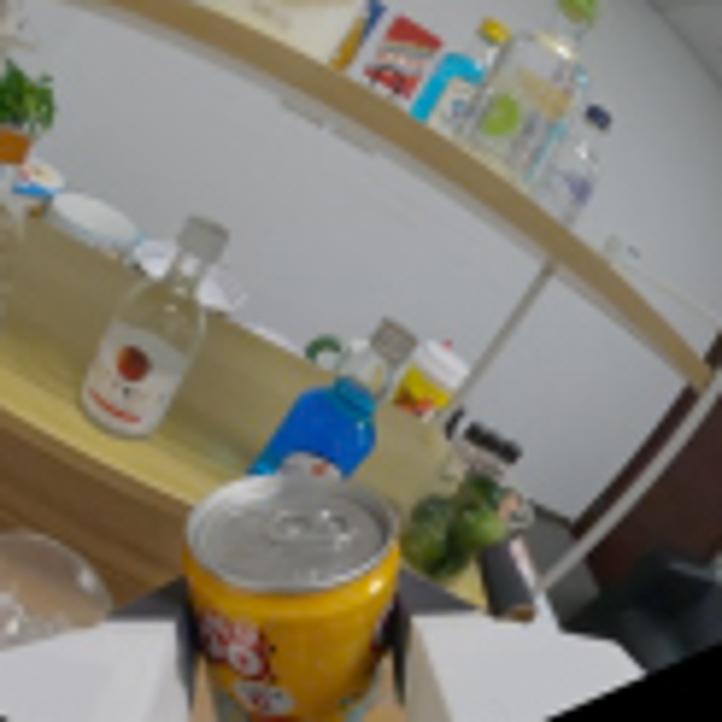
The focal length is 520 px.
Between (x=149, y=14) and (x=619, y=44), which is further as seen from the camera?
(x=619, y=44)

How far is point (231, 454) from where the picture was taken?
0.794ft

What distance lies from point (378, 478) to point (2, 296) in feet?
0.752

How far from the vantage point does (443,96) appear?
0.813 ft

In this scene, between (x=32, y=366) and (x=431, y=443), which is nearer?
(x=32, y=366)

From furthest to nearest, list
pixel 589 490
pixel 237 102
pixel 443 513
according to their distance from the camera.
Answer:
pixel 589 490
pixel 237 102
pixel 443 513

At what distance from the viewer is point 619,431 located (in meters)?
2.615

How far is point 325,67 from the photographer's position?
0.132 metres

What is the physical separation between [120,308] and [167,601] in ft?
0.405

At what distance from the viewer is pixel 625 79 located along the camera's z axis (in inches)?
70.73

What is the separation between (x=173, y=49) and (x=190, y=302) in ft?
6.141

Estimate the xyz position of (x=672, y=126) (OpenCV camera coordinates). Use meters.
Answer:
(1.547, -1.055, 1.907)

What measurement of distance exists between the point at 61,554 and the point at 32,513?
0.595 feet

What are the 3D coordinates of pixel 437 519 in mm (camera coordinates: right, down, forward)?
(39, 77, 240)

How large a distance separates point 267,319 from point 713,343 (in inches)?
98.42

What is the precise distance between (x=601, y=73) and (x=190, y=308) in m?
2.298

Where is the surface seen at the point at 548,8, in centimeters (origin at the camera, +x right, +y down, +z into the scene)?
(85.4, -141.2, 164.0)

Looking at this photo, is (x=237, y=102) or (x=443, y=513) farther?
(x=237, y=102)

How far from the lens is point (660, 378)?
8.215 ft

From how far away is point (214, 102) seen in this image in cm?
166.9

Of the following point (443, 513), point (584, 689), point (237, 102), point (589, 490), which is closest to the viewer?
point (584, 689)

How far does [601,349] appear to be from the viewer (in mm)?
2360

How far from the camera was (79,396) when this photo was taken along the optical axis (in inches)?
8.12
